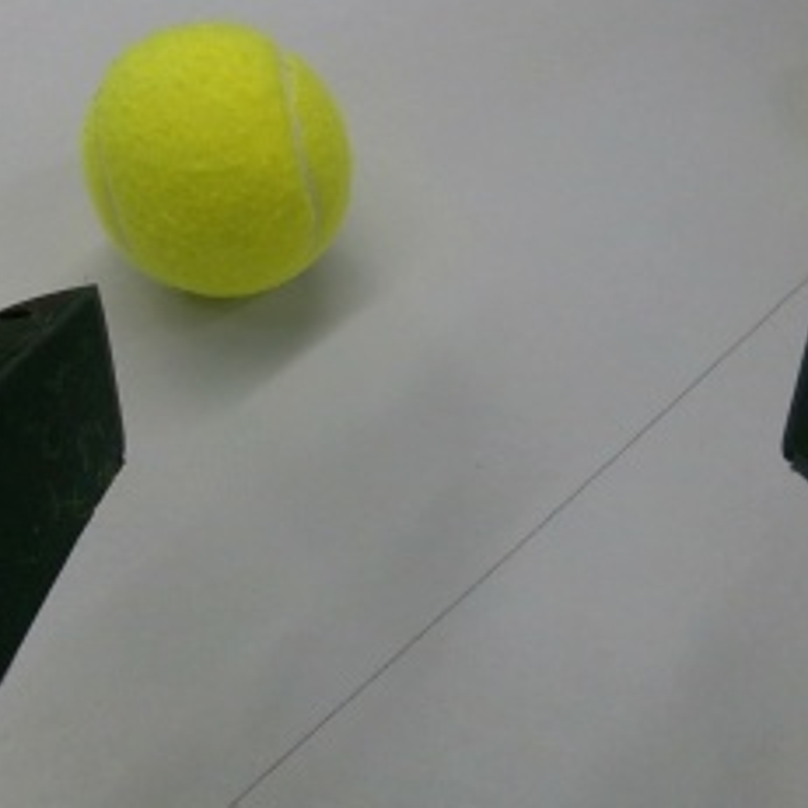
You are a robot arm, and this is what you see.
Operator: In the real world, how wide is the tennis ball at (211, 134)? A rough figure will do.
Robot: 6 cm.
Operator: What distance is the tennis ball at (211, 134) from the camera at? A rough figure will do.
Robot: 16 cm.
